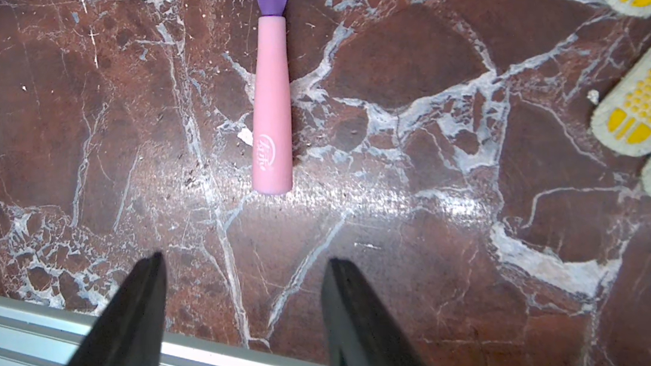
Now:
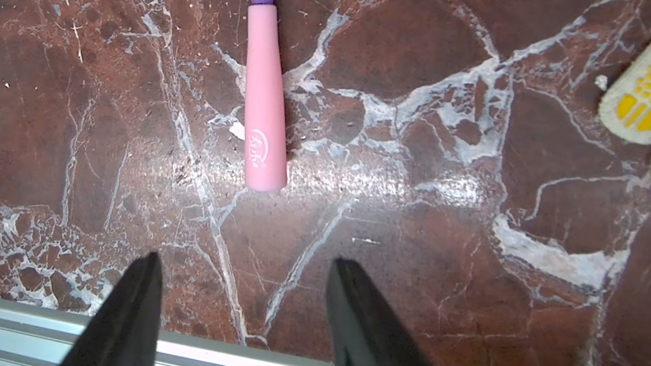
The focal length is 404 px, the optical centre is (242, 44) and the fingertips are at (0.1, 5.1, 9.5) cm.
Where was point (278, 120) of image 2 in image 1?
[285, 126]
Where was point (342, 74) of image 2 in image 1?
[347, 84]
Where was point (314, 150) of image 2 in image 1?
[319, 156]
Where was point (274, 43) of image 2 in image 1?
[282, 53]
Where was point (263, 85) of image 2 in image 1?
[271, 92]
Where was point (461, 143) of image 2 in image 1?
[460, 152]
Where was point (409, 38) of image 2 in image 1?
[411, 51]
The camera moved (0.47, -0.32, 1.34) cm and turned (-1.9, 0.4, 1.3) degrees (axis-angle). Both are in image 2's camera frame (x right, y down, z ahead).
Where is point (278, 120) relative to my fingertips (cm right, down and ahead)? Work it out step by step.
In image 1: (285, 126)
Lens distortion: small
With the camera's turn undone = (285, 126) rotated by (1.9, -0.4, -1.3) degrees = (284, 111)
Disparity in y = 111 - 120 = -9 px, too small to triangulate
Depth by eye ~ 23.7 cm
Right of the camera ~ 2.1 cm
Down from the camera ~ 4.1 cm
Offset = (right, down, depth) - fingertips = (2.1, 4.1, 23.7) - (0.1, 5.1, 9.5) = (2.0, -1.0, 14.2) cm
Between the fingers? no
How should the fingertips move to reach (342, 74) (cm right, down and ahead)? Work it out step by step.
In image 1: (347, 84)
Lens distortion: small
With the camera's turn undone = (347, 84) rotated by (1.9, -0.4, -1.3) degrees = (344, 68)
Disparity in y = 68 - 74 = -6 px, too small to triangulate
Depth by eye ~ 24.6 cm
Right of the camera = (x - centre x) * depth / focal length = (342 - 242) * 24.6 / 404 = 6.1 cm
Down from the camera = (y - centre y) * depth / focal length = (74 - 44) * 24.6 / 404 = 1.8 cm
Offset = (right, down, depth) - fingertips = (6.1, 1.8, 24.6) - (0.1, 5.1, 9.5) = (6.0, -3.3, 15.1) cm
Between the fingers? no
